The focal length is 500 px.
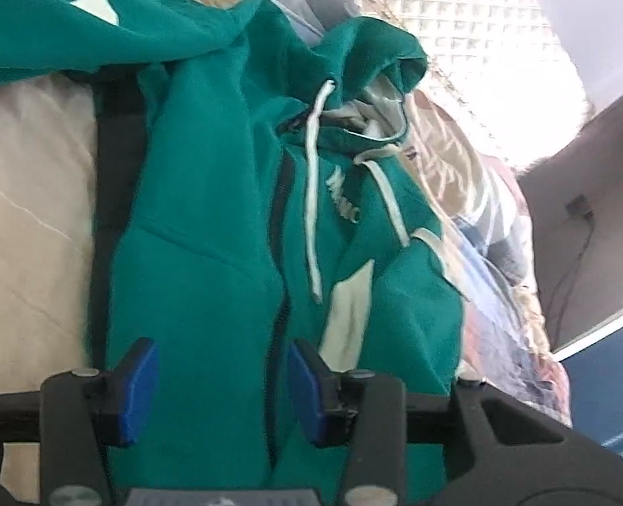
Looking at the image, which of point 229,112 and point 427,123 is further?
point 427,123

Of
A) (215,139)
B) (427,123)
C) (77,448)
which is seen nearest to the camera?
(77,448)

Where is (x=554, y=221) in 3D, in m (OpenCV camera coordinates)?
(0.968, -0.118, 1.852)

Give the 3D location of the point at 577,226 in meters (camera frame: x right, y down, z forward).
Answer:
(1.094, -0.099, 1.878)

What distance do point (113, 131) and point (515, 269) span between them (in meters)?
1.065

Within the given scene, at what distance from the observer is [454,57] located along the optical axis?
1284 mm

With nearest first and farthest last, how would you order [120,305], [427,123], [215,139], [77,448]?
[77,448]
[120,305]
[215,139]
[427,123]

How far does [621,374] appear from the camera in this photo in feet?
5.206

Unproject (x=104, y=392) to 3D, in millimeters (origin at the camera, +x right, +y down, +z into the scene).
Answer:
(-41, 28, 94)

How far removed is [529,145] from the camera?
1.535 meters

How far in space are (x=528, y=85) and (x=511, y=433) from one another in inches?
60.39

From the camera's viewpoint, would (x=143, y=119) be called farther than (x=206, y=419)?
Yes

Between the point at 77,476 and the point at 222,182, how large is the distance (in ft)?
0.860

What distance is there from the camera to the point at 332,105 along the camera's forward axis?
57.5cm

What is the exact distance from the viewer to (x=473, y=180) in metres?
0.966

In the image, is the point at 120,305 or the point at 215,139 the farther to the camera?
the point at 215,139

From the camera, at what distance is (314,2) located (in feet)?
2.352

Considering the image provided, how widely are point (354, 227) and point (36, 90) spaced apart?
335 millimetres

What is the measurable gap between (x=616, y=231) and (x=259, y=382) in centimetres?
194.7

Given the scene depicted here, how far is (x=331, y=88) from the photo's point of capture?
1.863 feet

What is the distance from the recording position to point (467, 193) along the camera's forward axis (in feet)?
3.145

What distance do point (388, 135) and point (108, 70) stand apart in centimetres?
40.9

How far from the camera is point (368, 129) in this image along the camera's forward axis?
25.38 inches
